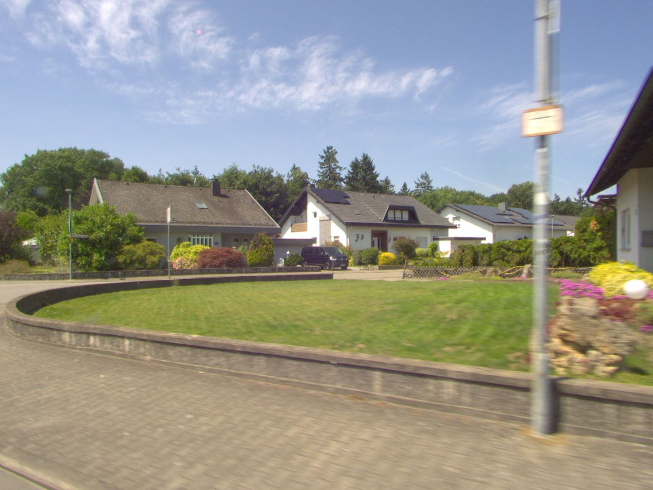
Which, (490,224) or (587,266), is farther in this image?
(490,224)

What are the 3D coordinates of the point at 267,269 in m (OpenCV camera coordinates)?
(-4.26, 1.69, 30.76)

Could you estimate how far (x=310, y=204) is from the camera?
48670mm

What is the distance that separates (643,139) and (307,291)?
9.45m

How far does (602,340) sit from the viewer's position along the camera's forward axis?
15.1 ft

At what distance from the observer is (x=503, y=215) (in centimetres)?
6018

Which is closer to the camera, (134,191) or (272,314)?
(272,314)

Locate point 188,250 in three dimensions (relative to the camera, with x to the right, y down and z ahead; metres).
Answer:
(-10.45, 0.38, 32.03)

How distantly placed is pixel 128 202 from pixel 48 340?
29.7 metres

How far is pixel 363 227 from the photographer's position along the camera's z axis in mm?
44765

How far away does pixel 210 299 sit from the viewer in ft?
41.8

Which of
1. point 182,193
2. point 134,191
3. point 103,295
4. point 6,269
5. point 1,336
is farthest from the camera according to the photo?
point 182,193

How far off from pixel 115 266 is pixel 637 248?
2699 centimetres

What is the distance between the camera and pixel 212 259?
29852mm

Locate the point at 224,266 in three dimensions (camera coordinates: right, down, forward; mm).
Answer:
(-7158, 1454, 29721)

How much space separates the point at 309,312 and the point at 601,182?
1155cm

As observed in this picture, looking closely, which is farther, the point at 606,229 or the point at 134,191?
the point at 134,191

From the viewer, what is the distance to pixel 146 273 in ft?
88.1

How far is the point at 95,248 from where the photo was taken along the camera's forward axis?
27096 millimetres

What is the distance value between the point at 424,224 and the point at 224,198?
22.7m

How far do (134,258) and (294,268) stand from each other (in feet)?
36.0

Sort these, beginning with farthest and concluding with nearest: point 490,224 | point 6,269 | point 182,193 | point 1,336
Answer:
point 490,224 > point 182,193 > point 6,269 > point 1,336

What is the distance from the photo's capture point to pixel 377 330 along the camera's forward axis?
24.3ft
